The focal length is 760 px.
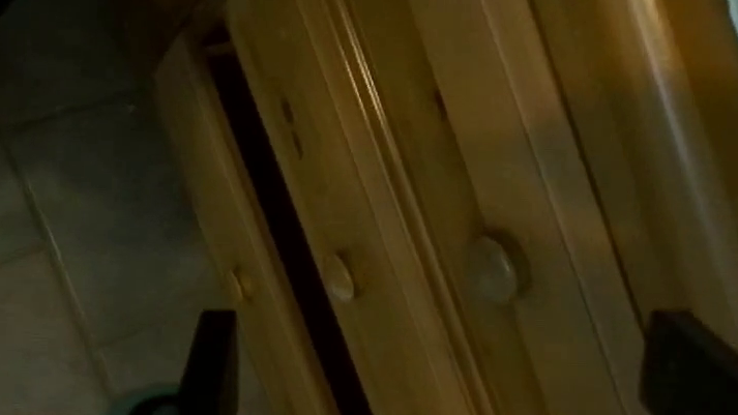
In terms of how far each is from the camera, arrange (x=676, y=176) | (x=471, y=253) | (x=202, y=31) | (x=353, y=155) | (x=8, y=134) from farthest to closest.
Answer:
(x=8, y=134), (x=202, y=31), (x=353, y=155), (x=471, y=253), (x=676, y=176)

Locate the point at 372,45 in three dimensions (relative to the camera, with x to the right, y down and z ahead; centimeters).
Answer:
(0.1, -10.9, 51.6)

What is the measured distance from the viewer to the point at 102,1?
1.047 meters

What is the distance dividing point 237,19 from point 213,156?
192mm

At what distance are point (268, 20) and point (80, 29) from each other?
1.705 feet

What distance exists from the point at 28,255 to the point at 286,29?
0.585 meters

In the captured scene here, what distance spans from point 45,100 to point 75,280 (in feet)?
0.816

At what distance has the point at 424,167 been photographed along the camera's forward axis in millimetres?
514

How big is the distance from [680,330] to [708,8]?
18.2 centimetres

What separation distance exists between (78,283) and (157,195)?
0.164 m

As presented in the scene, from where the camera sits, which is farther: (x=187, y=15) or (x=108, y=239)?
(x=108, y=239)

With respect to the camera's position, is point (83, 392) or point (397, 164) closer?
point (397, 164)

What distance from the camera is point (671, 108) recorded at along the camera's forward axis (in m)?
0.294

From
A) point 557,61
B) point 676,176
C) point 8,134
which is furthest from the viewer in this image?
point 8,134

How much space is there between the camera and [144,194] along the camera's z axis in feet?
3.448

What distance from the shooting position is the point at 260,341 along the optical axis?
0.956 meters

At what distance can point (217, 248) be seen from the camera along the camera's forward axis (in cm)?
97.3

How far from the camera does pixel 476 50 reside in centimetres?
42.3

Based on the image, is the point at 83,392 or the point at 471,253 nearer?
the point at 471,253

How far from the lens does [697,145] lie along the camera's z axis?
0.957ft

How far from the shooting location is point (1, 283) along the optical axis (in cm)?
96.8

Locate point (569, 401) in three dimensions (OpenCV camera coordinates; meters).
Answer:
(0.122, 0.119, 0.473)

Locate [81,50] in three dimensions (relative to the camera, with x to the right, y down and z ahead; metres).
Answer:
(-0.397, -0.217, 1.025)
